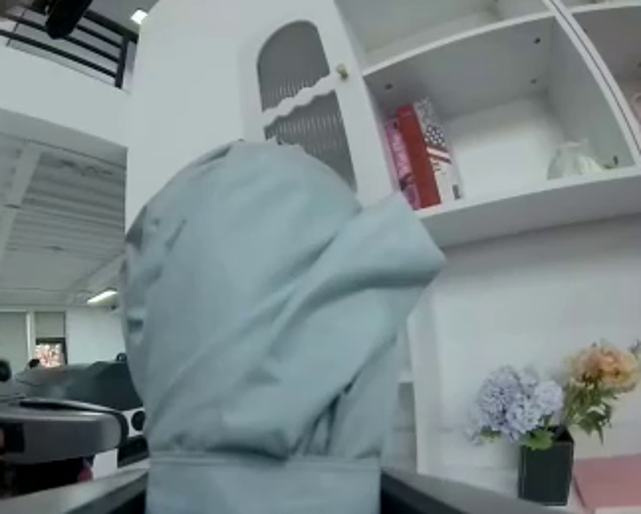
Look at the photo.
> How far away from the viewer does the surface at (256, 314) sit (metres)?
0.072
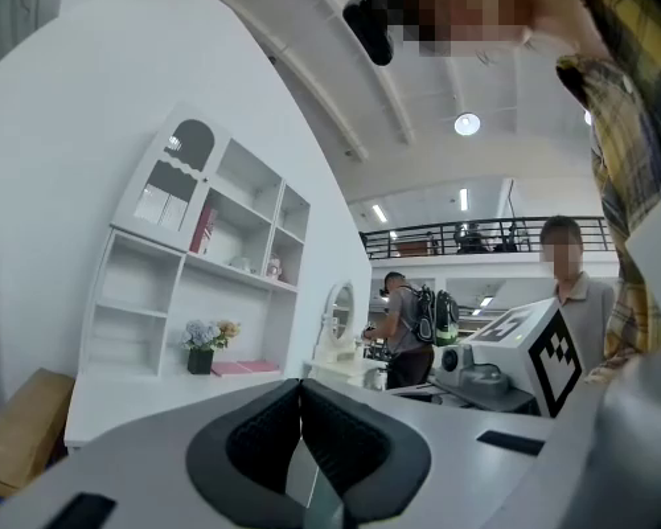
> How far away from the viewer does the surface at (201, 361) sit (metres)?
0.696
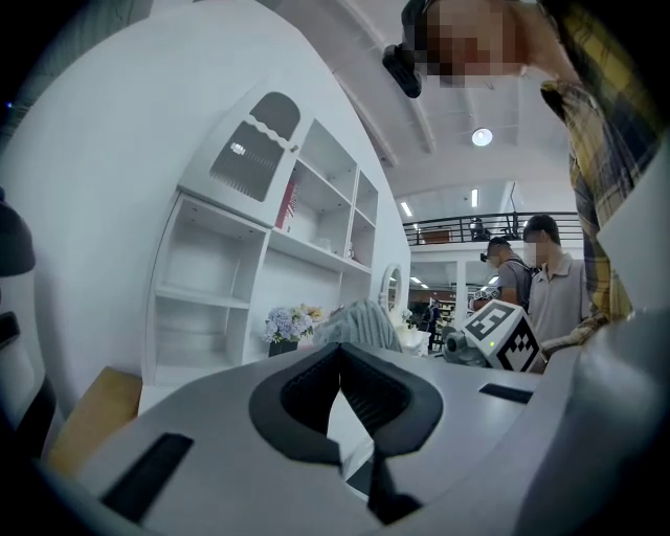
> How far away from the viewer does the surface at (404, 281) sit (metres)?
2.244
